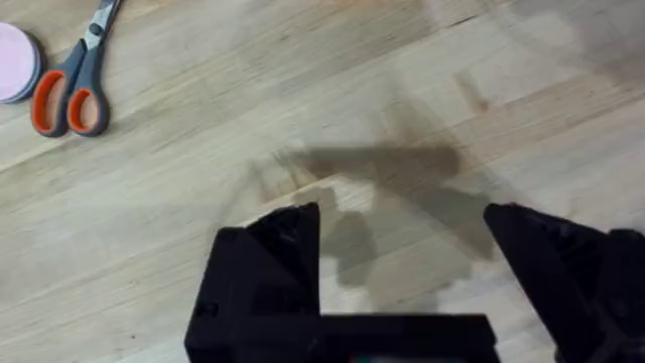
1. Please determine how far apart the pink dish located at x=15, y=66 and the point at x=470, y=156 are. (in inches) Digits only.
18.3
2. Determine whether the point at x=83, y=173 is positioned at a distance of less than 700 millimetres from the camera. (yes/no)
yes
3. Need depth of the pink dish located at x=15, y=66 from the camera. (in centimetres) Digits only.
37.5
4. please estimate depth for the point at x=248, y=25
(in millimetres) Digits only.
372
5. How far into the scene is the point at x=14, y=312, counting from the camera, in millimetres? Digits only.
384
